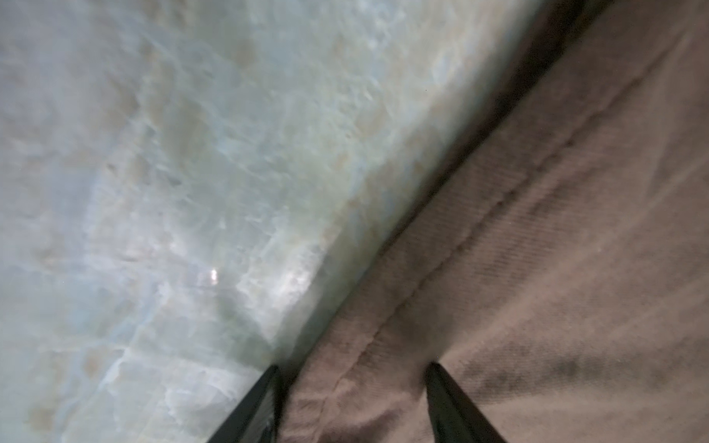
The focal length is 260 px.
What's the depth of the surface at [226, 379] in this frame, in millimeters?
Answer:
I'd estimate 90 mm.
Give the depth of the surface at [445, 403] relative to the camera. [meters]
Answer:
It's 0.08 m away.
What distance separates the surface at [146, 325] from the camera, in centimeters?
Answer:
Its depth is about 8 cm.
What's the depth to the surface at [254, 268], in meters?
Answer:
Close to 0.08 m.
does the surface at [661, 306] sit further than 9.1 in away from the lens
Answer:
No
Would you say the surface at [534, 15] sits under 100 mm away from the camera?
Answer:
Yes
